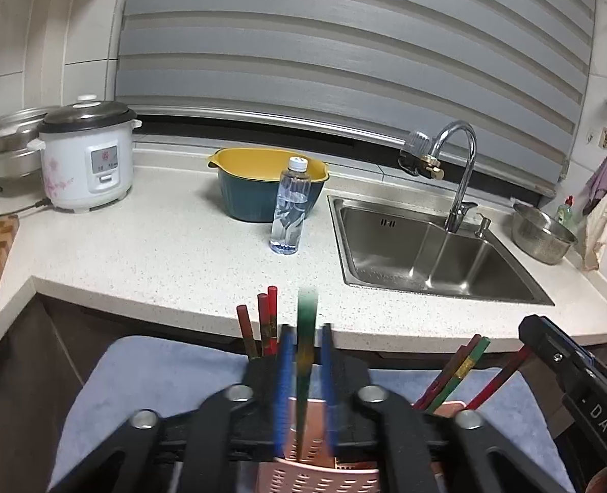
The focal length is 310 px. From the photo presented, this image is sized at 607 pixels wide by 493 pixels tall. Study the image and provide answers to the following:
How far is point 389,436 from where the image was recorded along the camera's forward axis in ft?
0.212

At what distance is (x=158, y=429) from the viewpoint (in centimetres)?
6.6

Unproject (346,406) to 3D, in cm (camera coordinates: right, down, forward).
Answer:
(1.2, 4.6, 8.1)

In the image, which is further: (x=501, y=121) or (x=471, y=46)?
(x=501, y=121)

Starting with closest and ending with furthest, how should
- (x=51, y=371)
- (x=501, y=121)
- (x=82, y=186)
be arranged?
(x=51, y=371)
(x=82, y=186)
(x=501, y=121)

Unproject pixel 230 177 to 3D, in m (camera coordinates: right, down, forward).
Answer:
(-0.148, -0.140, 0.616)

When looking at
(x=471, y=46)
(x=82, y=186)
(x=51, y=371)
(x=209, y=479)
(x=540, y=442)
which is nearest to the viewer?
(x=209, y=479)

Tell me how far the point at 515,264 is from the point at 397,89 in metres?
0.625

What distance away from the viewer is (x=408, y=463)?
5.5cm

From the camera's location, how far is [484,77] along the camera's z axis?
78.4 centimetres

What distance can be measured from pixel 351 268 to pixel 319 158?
18.72 inches

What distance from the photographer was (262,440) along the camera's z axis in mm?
69

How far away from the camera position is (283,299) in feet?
1.581

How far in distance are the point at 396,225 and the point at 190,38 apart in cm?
84.1

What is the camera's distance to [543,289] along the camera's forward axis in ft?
2.132

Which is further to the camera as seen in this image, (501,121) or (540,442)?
(501,121)

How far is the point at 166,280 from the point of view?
1.524 feet

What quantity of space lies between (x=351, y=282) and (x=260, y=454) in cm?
48.7

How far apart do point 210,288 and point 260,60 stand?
0.673m

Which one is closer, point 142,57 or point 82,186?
point 82,186

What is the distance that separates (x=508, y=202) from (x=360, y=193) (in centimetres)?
63.2

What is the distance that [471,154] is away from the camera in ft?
2.467

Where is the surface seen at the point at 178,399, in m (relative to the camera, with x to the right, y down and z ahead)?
(-0.162, 0.197, 0.347)
